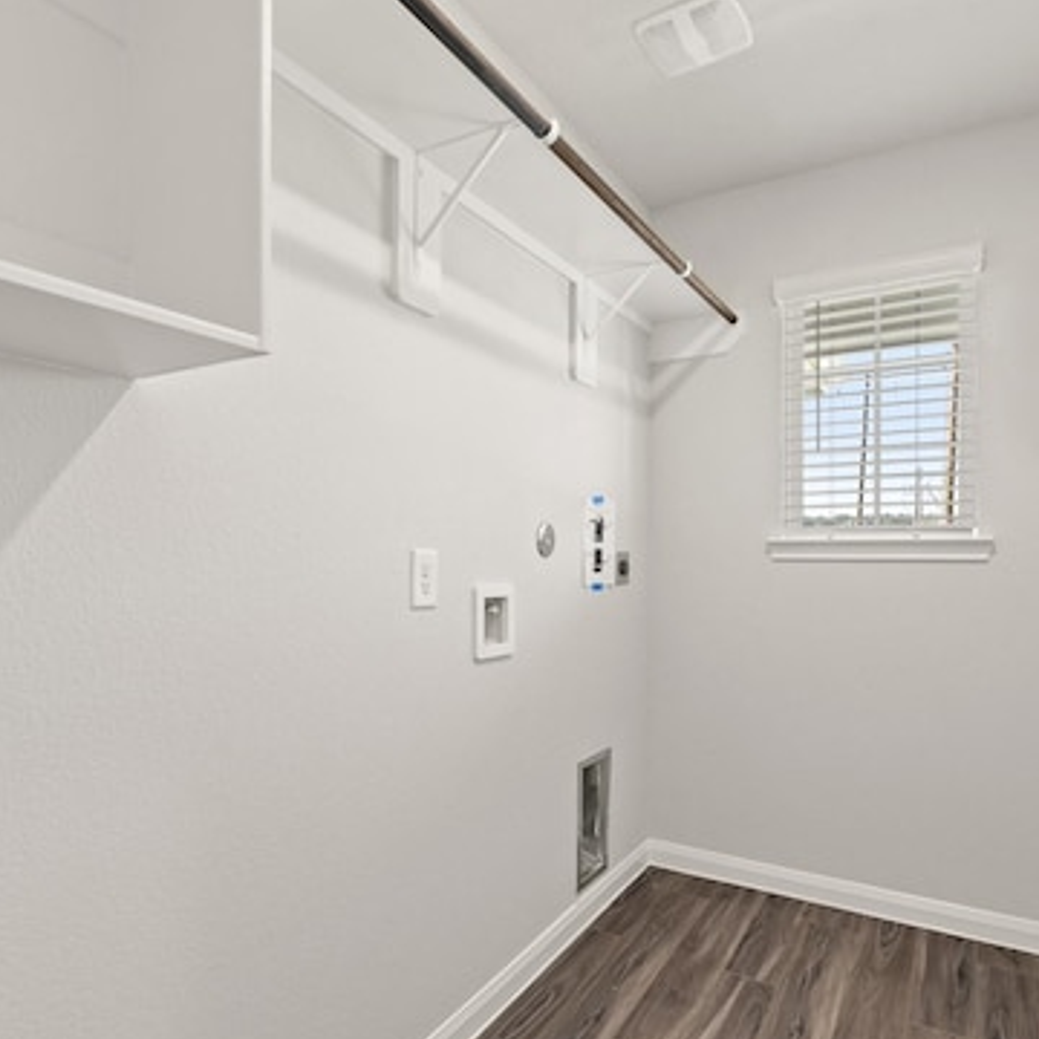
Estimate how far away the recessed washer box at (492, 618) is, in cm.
190.4
